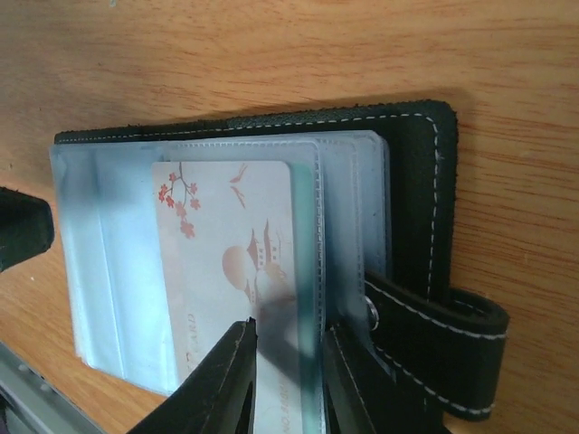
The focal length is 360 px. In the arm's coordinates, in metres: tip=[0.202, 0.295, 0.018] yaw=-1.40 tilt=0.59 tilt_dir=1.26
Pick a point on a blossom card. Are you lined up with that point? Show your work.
Blossom card: pixel (223, 212)
Going straight down, the gripper lands at: (289, 340)
Offset right in the picture ~ -0.017 m
Offset up in the picture ~ 0.034 m
Picture right, in the arm's axes = (cos(yaw), sin(yaw)) = (cos(-1.40), sin(-1.40)) = (0.170, -0.985)
Picture up, in the arm's axes = (-sin(yaw), cos(yaw)) = (0.985, 0.170)
Move = offset right * picture right + offset up * picture up = -0.017 * (0.170, -0.985) + 0.034 * (0.985, 0.170) = (0.031, 0.023) m
Goal = tip + move = (0.202, 0.295) + (0.031, 0.023) = (0.233, 0.318) m
Distance to move = sqrt(0.031**2 + 0.023**2) = 0.039 m
Lined up (within 0.02 m)? 0.039 >= 0.02, so no
